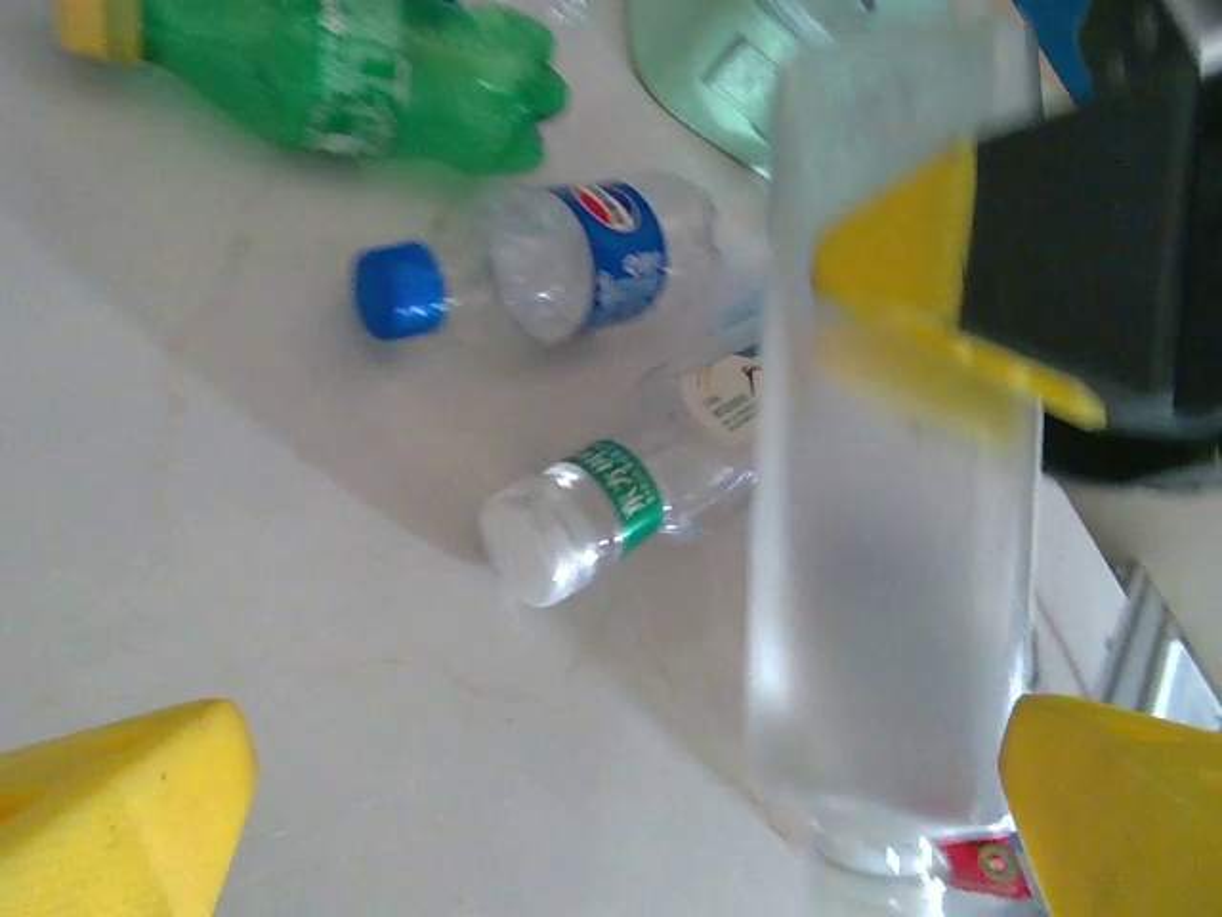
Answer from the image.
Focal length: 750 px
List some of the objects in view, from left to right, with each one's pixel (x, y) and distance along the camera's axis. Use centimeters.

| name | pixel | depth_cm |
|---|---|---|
| clear bottle blue cap | [398, 291] | 23.2 |
| green plastic bottle | [472, 90] | 26.7 |
| light green container | [715, 65] | 41.5 |

